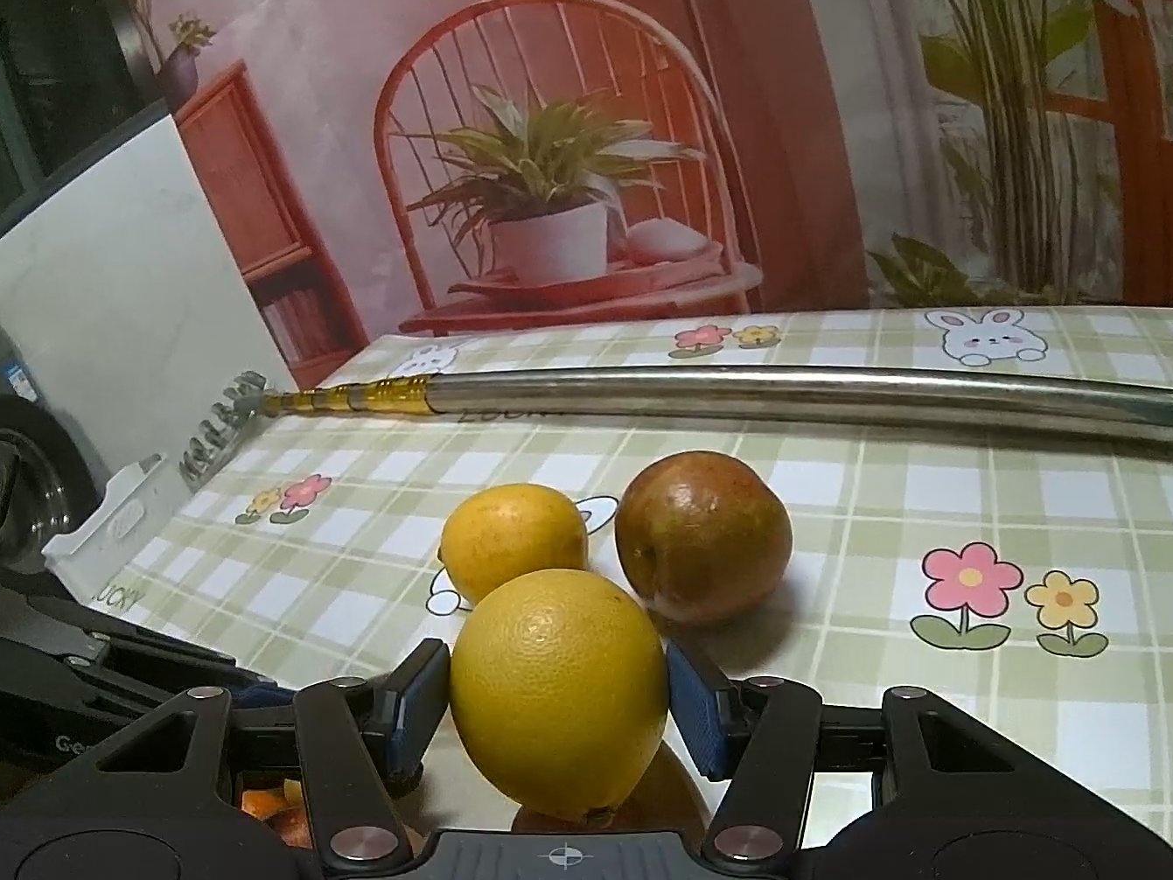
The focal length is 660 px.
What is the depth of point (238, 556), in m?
0.410
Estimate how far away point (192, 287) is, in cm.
122.8
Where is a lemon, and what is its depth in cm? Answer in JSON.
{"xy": [561, 698], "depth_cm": 12.2}
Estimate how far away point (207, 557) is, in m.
0.424
